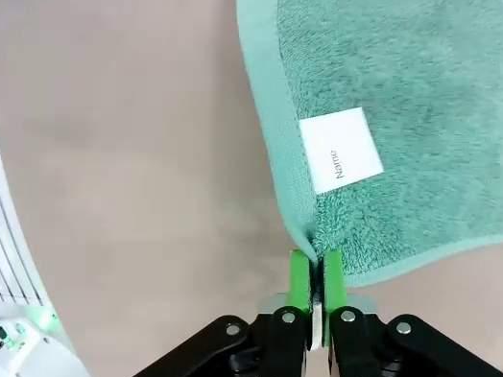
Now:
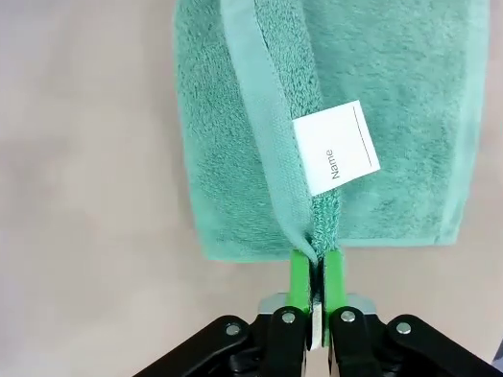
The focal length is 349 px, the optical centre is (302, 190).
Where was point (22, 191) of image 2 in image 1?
[258, 198]
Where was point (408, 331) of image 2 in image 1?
on the gripper
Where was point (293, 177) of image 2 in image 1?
moved
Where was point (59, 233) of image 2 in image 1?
hidden
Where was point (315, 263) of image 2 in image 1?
on the gripper
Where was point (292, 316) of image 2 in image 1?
on the gripper
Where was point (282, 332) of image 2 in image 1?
on the gripper
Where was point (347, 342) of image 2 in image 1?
on the gripper
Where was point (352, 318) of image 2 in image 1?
on the gripper
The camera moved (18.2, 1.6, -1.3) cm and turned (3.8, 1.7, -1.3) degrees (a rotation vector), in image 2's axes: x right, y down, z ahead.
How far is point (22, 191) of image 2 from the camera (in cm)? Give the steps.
Match in image 1: (258, 198)
Lens distortion: too large to triangulate
Estimated depth ≈ 20.3 cm
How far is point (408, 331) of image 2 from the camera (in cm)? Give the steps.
Match in image 1: it moves with the camera, so can't triangulate
Estimated depth ≈ 9.7 cm
